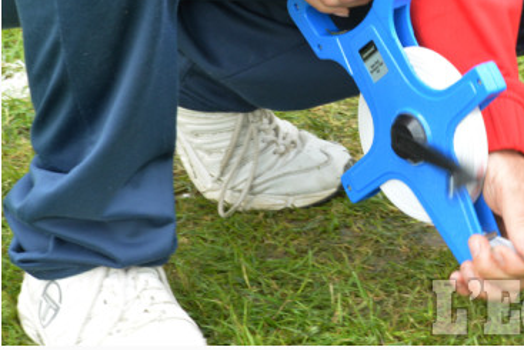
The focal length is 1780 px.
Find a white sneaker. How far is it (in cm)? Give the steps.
Location: (106, 310)
Edge pixels: (19, 305), (187, 315)
Apparent size = √((187 - 19)² + (315 - 305)²) = 168 px
True size ≈ 14.9 cm
Distance = focal length × true size / apparent size = 1780 × 14.9 / 168 = 157.9 cm
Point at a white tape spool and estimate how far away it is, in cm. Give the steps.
Location: (463, 133)
Edge pixels: (430, 222), (434, 52)
Apparent size = √((434 - 430)² + (222 - 52)²) = 170 px
True size ≈ 14.4 cm
Distance = focal length × true size / apparent size = 1780 × 14.4 / 170 = 150.8 cm
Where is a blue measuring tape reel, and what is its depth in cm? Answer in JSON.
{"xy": [404, 97], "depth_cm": 151.7}
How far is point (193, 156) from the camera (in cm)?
182.1
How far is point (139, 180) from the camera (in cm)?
151.5
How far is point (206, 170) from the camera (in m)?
1.817
